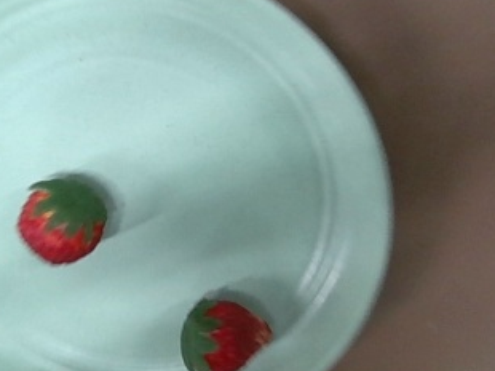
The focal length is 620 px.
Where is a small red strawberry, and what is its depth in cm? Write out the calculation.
Location: (63, 218)
Edges: (47, 259), (79, 179)
Span in pixels = √((79 − 47)² + (259 − 179)²) = 86 px
True span ≈ 3.1 cm
Depth = focal length × true span / span in pixels = 620 × 3.1 / 86 = 22.3 cm
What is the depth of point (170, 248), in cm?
25.1
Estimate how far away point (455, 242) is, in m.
0.250
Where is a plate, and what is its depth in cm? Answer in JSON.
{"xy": [130, 66], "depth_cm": 22.4}
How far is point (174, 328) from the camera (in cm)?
26.4
